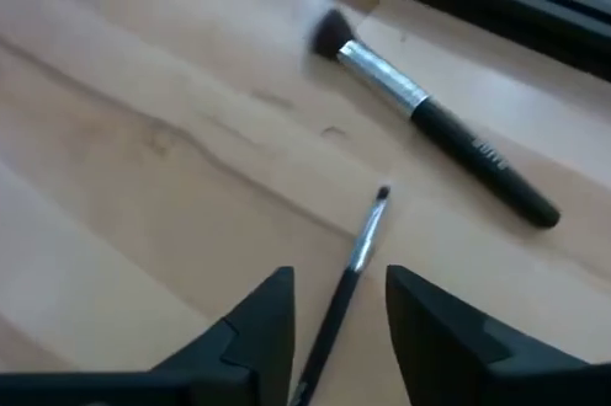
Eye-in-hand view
Prompt: During a left-to-right gripper sweep in the camera's view, is the thicker brush at pixel (x=447, y=123) reached before or after the gripper's present spot?
Options: before | after
Response: after

Prompt: On a slide of this picture viewed from its reverse side, which way from the thin brush at pixel (x=347, y=283) is the thicker brush at pixel (x=447, y=123), right or left?
Options: left | right
Response: left

